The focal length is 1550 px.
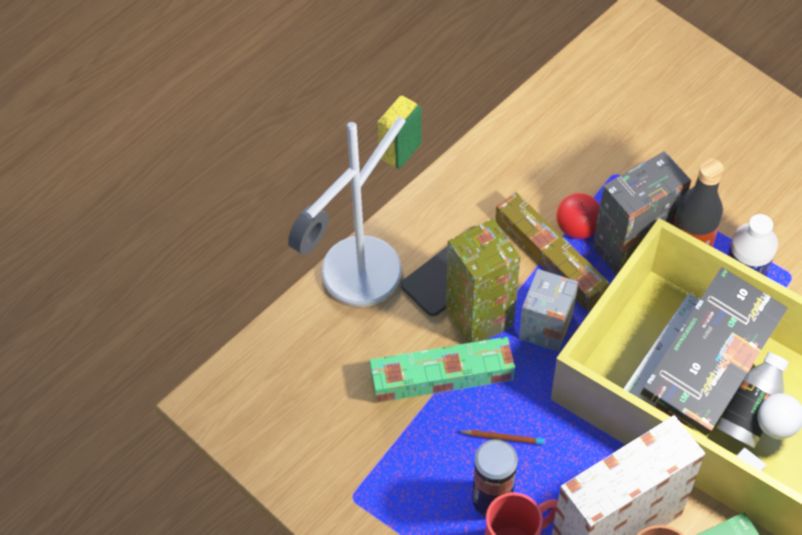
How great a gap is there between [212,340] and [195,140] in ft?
1.522

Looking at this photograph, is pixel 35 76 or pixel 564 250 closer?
pixel 564 250

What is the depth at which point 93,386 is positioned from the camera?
2.850m

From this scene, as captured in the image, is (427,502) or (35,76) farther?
(35,76)

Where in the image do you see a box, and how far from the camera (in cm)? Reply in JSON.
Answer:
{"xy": [482, 282], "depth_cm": 200.5}

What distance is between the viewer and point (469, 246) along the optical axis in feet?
6.604

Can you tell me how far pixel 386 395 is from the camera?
6.864ft

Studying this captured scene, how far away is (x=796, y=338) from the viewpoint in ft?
6.909

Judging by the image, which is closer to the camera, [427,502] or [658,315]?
[427,502]

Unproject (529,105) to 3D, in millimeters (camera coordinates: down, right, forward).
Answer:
(-246, 195, 2362)

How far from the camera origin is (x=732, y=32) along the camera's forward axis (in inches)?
128.21

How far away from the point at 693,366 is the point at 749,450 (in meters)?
0.168

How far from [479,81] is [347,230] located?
446 millimetres

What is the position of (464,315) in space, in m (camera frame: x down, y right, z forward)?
(0.065, 0.086, 2.103)

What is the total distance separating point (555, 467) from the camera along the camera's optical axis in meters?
2.054

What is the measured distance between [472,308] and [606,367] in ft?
0.711

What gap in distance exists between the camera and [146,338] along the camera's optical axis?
290.1 centimetres

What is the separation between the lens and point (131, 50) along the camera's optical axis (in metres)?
3.255
